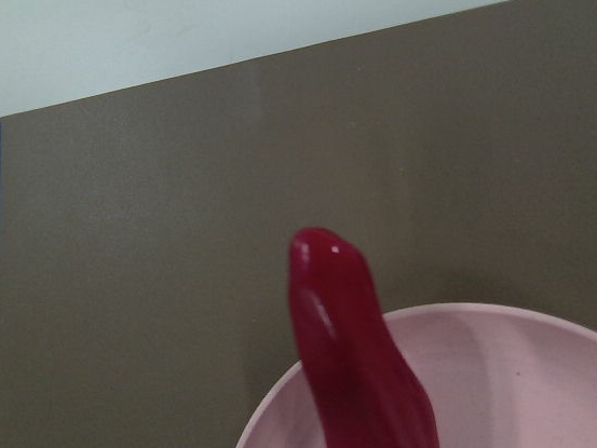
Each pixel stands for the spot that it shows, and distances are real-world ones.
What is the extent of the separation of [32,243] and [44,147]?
58 millimetres

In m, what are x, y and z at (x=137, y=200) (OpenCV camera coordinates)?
(-0.088, -0.013, 0.274)

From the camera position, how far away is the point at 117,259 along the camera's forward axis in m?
0.27

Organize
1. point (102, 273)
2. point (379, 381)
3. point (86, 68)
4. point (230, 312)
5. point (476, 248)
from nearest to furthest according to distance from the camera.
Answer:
point (379, 381), point (476, 248), point (230, 312), point (102, 273), point (86, 68)

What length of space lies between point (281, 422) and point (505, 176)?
5.72 inches

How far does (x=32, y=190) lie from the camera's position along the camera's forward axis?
0.29 m

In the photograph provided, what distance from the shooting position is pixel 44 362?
0.28m

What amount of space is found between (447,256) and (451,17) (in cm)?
11.4

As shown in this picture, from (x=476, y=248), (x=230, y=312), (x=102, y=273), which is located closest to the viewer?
(x=476, y=248)

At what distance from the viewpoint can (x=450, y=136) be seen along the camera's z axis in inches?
9.17

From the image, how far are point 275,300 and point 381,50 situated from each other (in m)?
0.13

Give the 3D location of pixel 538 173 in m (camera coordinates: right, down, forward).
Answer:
(0.105, -0.022, 0.220)

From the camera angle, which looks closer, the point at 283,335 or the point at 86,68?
the point at 283,335

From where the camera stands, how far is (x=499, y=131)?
227 mm

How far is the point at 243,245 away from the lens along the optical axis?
0.25 metres

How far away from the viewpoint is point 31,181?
29.6 centimetres

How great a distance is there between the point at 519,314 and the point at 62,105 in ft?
0.89

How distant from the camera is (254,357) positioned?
0.796 feet

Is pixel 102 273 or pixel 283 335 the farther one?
pixel 102 273

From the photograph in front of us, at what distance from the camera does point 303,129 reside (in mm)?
253

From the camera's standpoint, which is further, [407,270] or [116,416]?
[116,416]

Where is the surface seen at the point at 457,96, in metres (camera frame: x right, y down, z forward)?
(0.074, -0.059, 0.235)

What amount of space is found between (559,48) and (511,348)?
0.14m
